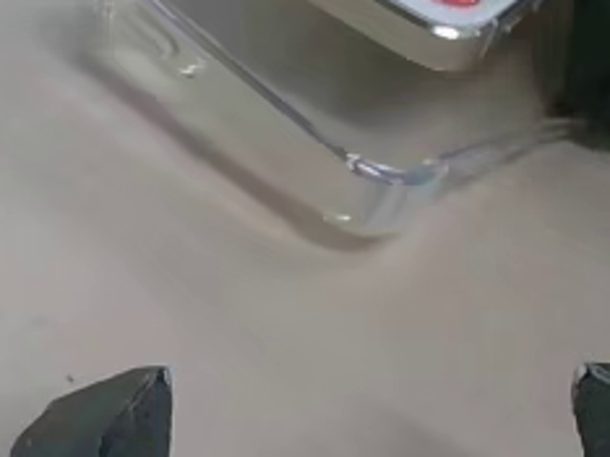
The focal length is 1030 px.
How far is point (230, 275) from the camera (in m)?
0.143
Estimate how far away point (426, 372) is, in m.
0.136
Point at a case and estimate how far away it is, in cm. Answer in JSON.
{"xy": [186, 24], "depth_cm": 16.7}
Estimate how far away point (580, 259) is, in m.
0.153
